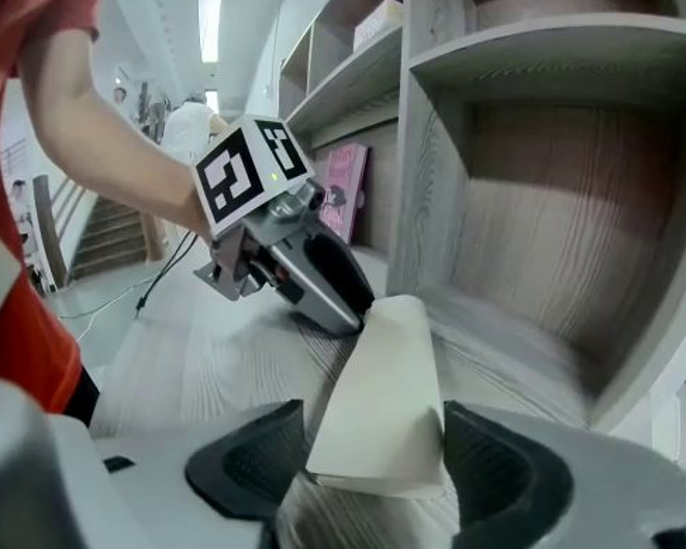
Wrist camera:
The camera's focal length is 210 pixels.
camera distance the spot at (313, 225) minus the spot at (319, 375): 66 mm
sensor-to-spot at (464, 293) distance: 290 mm
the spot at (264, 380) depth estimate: 148 mm
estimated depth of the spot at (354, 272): 230 mm
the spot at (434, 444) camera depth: 71 mm
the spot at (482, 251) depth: 272 mm
